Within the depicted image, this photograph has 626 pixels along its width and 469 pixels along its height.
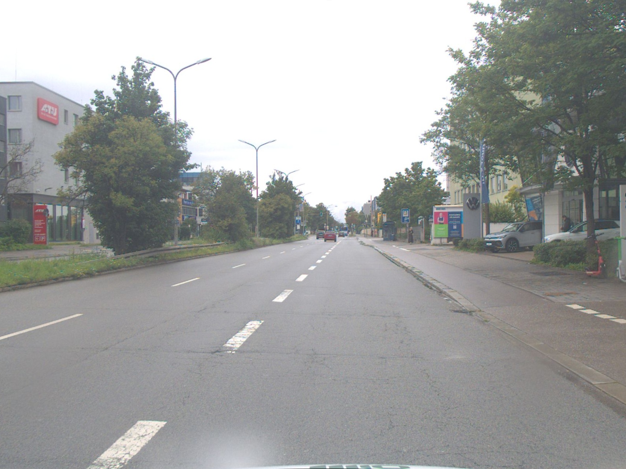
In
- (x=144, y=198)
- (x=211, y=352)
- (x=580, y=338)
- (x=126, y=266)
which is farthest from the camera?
(x=144, y=198)

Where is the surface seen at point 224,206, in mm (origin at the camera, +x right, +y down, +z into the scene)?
(-6342, -1949, 45547)

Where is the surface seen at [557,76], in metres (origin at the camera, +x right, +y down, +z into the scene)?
(6.35, -3.92, 16.25)

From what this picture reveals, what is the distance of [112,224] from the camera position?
2551cm

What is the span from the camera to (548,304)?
517 inches

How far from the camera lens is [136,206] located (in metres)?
26.6

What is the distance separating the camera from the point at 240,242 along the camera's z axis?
48384mm

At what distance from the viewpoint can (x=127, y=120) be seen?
78.8 feet

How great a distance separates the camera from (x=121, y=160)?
23980mm

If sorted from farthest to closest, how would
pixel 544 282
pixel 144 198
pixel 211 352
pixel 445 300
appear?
pixel 144 198 > pixel 544 282 > pixel 445 300 > pixel 211 352

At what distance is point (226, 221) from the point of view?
1776 inches

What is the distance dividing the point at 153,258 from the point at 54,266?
32.0 feet

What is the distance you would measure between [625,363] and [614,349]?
97 cm

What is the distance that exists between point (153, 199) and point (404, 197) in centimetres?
4391

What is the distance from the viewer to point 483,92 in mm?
22630

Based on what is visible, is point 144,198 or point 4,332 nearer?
point 4,332

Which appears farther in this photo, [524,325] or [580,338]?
[524,325]

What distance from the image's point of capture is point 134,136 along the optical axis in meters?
24.4

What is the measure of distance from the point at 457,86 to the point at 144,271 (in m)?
13.1

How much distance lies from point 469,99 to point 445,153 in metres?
17.2

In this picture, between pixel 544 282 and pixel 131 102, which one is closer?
pixel 544 282

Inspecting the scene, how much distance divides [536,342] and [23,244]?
49.6 m

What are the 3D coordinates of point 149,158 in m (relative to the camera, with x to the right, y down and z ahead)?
(-6.93, -3.06, 26.96)
